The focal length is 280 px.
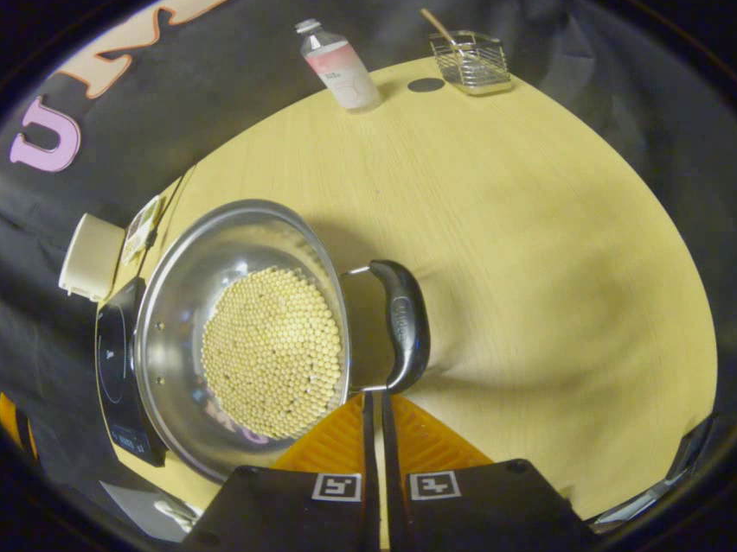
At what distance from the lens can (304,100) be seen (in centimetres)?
42.7

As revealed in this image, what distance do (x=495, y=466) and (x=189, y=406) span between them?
316 mm

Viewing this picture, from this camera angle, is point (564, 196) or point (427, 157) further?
point (427, 157)

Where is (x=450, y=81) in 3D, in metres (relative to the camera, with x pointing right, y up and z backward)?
(0.113, 0.316, -0.289)

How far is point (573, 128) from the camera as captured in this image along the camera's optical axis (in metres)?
0.21

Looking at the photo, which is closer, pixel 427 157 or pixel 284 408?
pixel 284 408

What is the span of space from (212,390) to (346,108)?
45.1 centimetres

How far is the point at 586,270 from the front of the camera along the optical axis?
0.552ft

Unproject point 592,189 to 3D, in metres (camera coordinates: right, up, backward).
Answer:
(0.206, 0.094, -0.182)

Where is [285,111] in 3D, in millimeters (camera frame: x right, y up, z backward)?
(-164, 368, -436)

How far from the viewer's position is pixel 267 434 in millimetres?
219

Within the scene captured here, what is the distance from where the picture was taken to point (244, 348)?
0.855 feet

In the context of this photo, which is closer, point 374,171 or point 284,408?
point 284,408

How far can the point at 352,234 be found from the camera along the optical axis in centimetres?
26.0

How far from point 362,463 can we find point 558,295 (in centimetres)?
18.4

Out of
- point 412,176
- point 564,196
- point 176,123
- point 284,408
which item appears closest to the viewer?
point 564,196

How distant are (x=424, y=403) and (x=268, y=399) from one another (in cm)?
14.9

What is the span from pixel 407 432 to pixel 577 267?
0.18m

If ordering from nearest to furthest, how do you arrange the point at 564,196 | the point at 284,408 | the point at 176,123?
the point at 564,196 → the point at 284,408 → the point at 176,123

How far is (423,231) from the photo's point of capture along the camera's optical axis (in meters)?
0.23

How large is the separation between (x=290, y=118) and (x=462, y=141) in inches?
12.89

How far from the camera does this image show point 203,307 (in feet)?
0.95

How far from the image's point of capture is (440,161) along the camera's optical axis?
253mm
